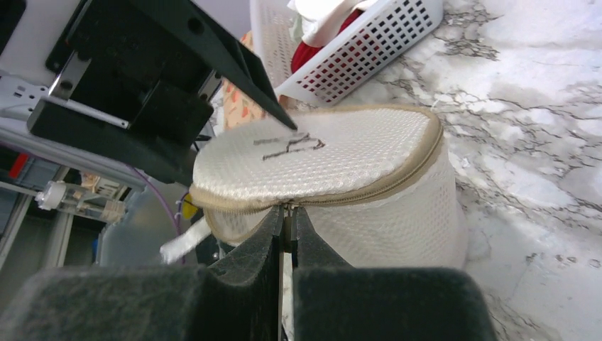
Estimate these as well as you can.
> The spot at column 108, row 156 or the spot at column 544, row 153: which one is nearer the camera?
spot at column 108, row 156
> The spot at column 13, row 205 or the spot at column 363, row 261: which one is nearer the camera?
spot at column 363, row 261
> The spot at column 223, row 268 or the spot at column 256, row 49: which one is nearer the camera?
spot at column 223, row 268
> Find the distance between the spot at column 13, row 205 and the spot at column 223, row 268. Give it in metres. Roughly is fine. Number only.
2.81
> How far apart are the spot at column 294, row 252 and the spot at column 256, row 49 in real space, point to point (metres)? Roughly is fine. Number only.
0.43
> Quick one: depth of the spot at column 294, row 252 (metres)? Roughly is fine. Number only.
0.09
